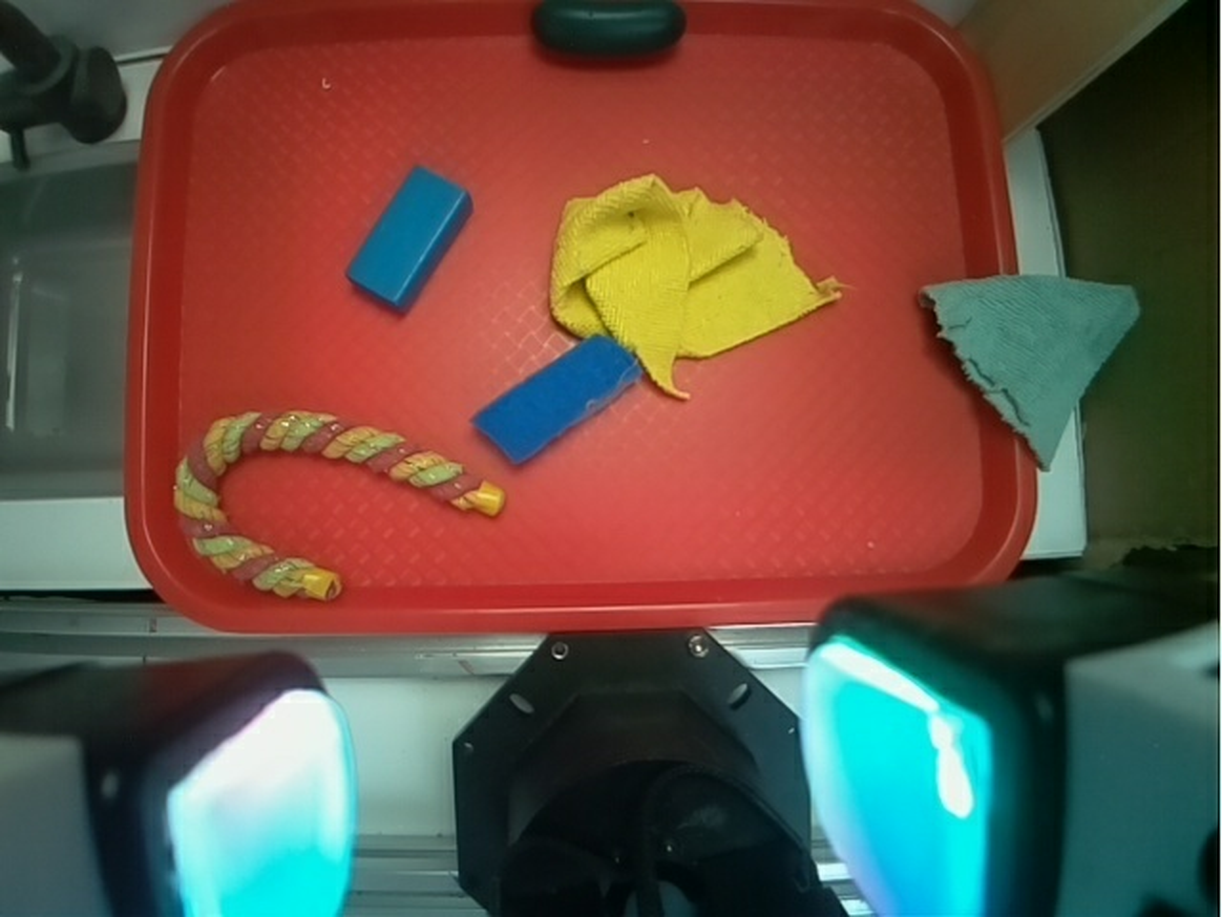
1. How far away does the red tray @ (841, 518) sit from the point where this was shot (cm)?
roughly 28.7 centimeters
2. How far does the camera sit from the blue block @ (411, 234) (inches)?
roughly 10.9 inches
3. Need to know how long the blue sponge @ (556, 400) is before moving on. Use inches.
roughly 2.7 inches
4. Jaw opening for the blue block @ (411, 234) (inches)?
roughly 1.3 inches
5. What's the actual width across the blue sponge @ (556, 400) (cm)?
roughly 2.9 centimeters
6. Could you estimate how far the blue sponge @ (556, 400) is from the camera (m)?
roughly 0.269 meters
